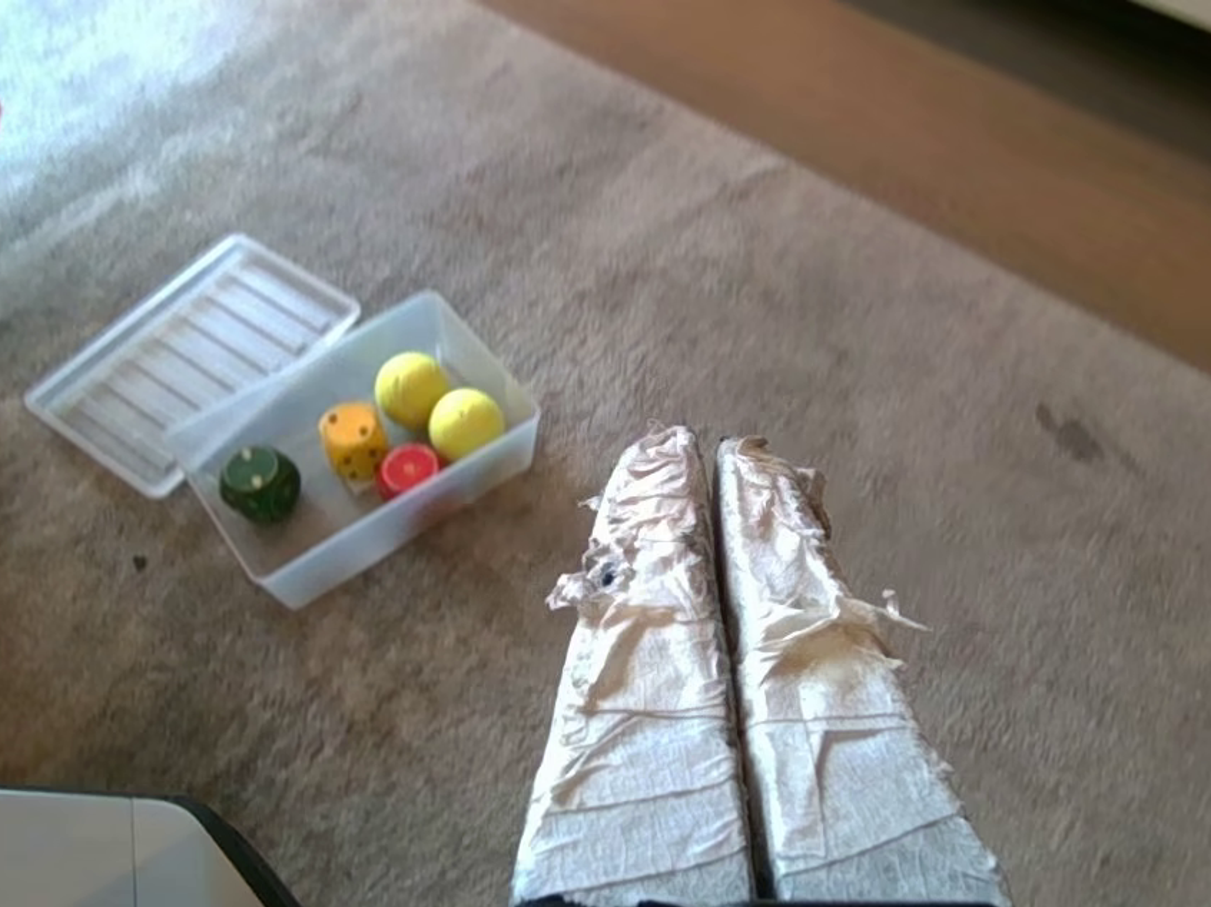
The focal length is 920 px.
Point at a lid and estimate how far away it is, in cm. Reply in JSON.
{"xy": [244, 316], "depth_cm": 91.9}
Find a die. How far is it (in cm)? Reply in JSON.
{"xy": [352, 431], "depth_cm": 79.1}
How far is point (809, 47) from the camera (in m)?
1.17
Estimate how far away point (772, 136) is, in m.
1.08
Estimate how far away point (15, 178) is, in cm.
101.9
